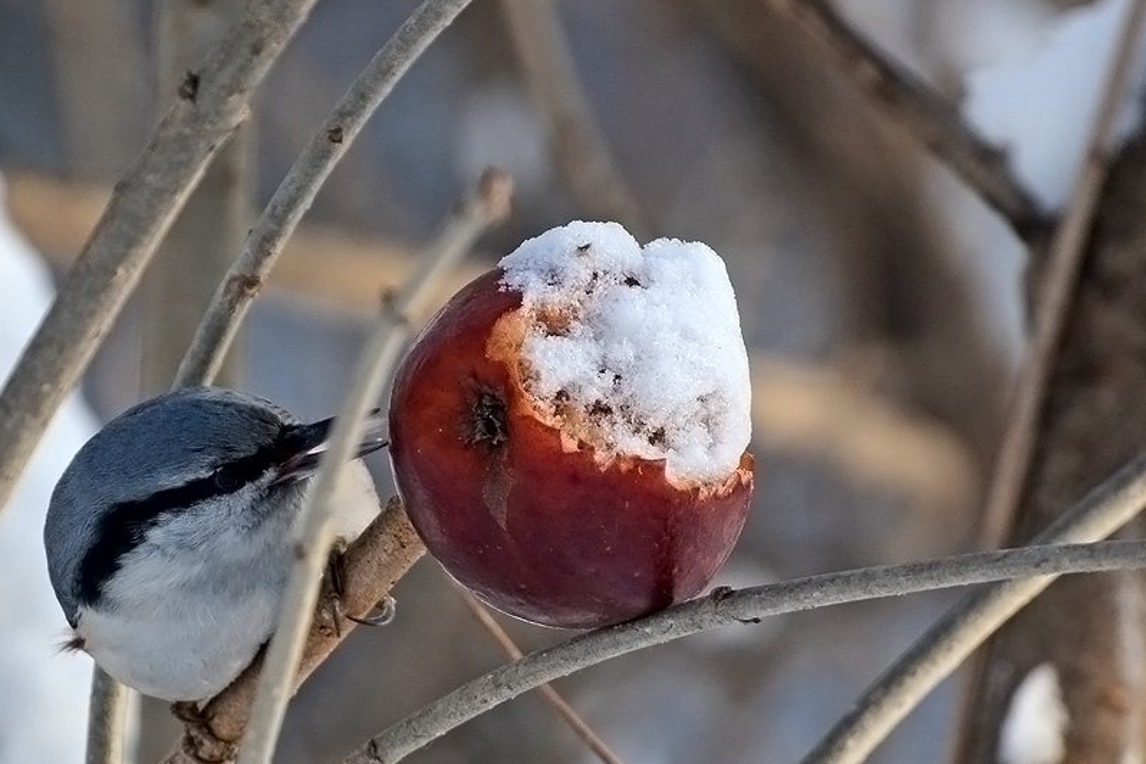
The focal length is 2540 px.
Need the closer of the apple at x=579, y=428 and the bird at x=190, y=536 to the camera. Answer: the apple
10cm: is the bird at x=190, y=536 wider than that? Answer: nope
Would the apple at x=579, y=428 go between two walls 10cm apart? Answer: yep
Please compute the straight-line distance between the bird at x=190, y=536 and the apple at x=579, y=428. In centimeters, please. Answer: 13.0cm
